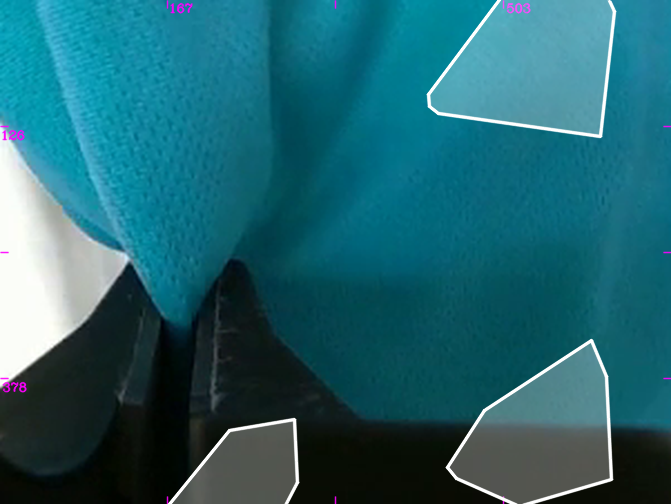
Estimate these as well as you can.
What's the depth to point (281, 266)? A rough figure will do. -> It's roughly 16 cm from the lens.
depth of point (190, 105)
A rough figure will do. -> 11 cm, roughly.
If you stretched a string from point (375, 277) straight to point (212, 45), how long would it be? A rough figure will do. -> My estimate is 6 cm.
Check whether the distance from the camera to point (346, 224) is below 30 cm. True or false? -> true
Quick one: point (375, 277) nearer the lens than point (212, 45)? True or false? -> false
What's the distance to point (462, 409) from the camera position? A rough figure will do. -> Looks like 17 cm.
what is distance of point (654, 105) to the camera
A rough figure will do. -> That's 16 cm.
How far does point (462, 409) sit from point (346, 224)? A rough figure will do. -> It's about 4 cm.
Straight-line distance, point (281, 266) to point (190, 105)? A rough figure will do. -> Straight line: 5 cm.
